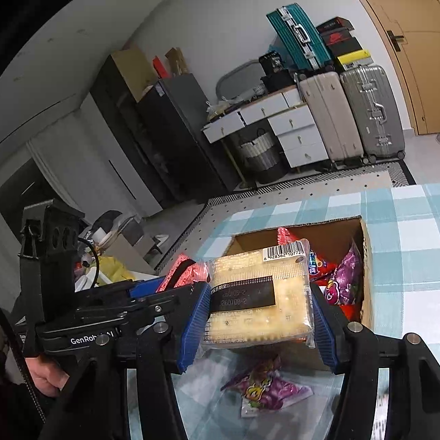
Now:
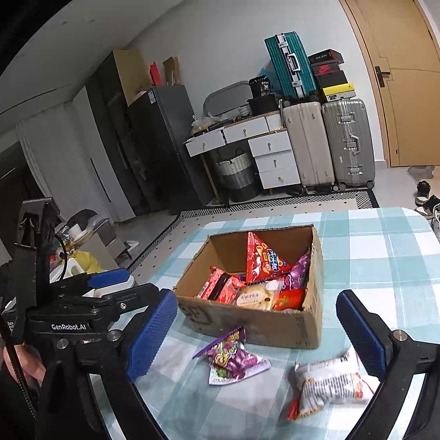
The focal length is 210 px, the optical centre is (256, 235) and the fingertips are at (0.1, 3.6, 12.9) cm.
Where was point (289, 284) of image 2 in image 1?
[337, 294]
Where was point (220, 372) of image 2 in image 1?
[253, 404]
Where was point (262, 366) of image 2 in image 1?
[302, 394]
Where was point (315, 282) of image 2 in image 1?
[370, 294]
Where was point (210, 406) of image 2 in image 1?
[243, 437]
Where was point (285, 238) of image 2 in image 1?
[326, 233]
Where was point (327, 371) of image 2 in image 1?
[380, 412]
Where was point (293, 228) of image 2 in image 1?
[336, 221]
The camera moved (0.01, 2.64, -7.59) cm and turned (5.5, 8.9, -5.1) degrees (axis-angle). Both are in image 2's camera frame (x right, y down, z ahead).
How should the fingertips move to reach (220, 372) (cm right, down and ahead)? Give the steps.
Match in image 1: (253, 404)
Lens distortion: too large to triangulate
Depth by eye ≈ 24.6 cm
Right of the camera ≈ -5.1 cm
Down from the camera ≈ 19.4 cm
Offset = (right, down, depth) − fingertips = (-5.1, 19.4, 24.6) − (0.1, 3.6, 12.9) = (-5.2, 15.8, 11.7) cm
Between the fingers? no
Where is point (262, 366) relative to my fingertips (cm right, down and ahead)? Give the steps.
Match in image 1: (302, 394)
Lens distortion: too large to triangulate
Depth by eye ≈ 24.6 cm
Right of the camera ≈ 0.7 cm
Down from the camera ≈ 18.0 cm
Offset = (right, down, depth) − fingertips = (0.7, 18.0, 24.6) − (0.1, 3.6, 12.9) = (0.6, 14.4, 11.7) cm
Between the fingers? no
